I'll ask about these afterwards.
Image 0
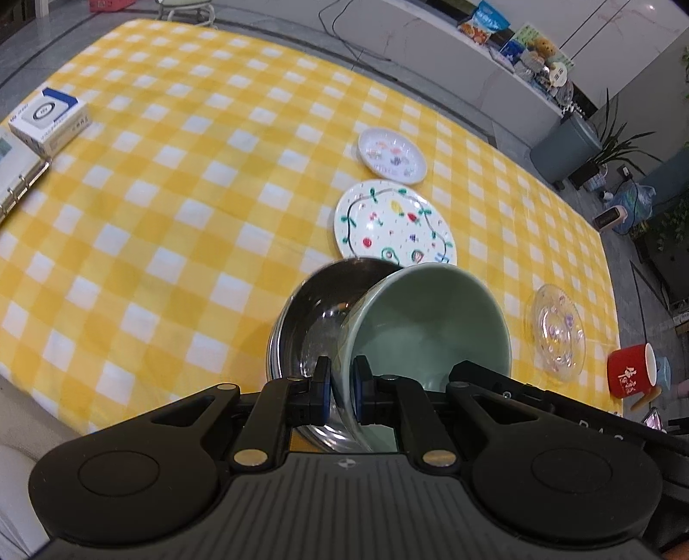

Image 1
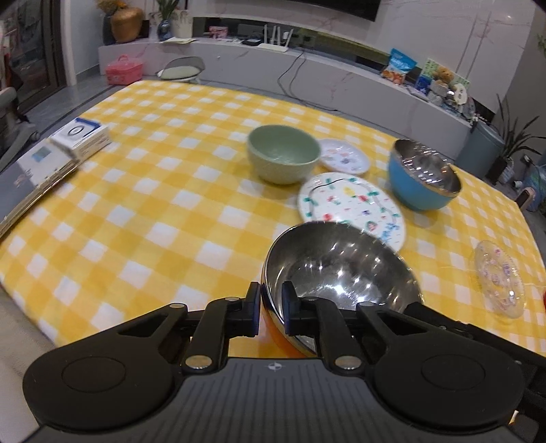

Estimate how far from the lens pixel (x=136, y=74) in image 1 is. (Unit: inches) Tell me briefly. 57.4 inches.
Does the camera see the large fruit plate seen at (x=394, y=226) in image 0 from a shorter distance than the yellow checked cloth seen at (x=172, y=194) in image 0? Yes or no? No
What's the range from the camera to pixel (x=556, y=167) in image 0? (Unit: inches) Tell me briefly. Approximately 52.7 inches.
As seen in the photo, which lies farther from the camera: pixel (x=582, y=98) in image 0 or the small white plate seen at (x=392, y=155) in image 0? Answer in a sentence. Pixel (x=582, y=98) in image 0 is more distant.
